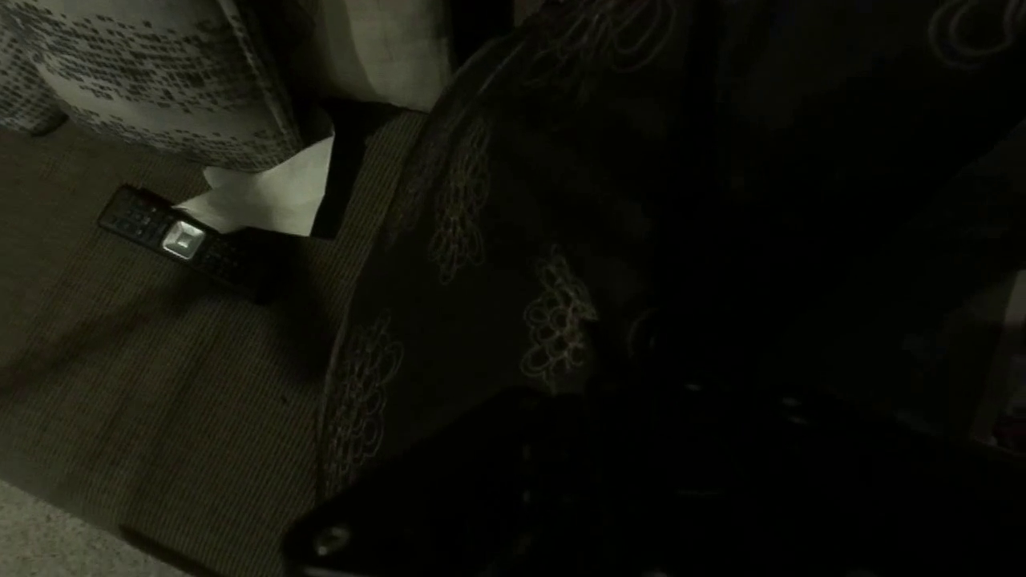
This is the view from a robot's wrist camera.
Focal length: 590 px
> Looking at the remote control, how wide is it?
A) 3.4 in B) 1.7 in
B
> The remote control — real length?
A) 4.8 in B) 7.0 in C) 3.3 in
B
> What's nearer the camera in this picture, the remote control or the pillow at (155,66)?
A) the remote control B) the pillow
B
